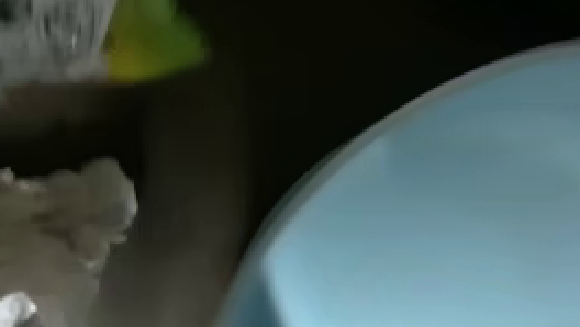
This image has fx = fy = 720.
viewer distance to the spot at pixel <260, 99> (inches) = 5.9
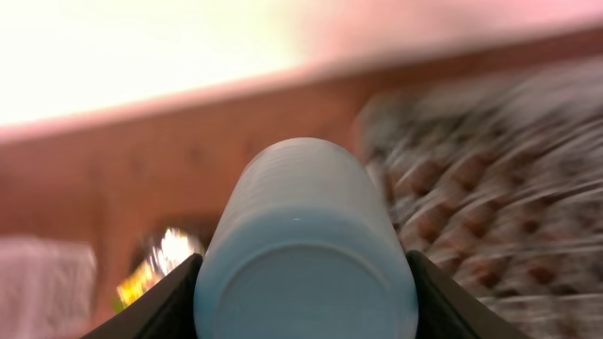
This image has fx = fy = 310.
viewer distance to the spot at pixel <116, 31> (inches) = 13.7
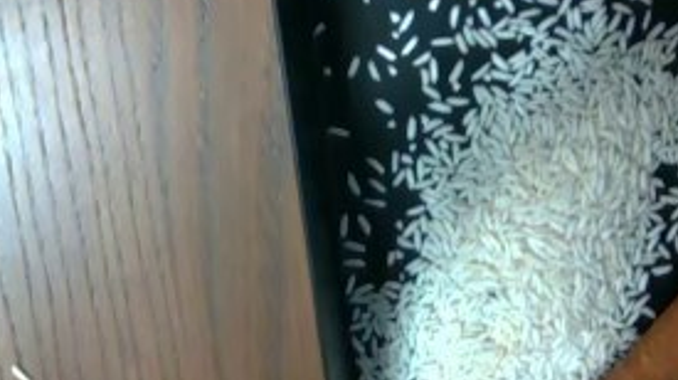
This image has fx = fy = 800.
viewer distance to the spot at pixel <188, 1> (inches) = 8.7
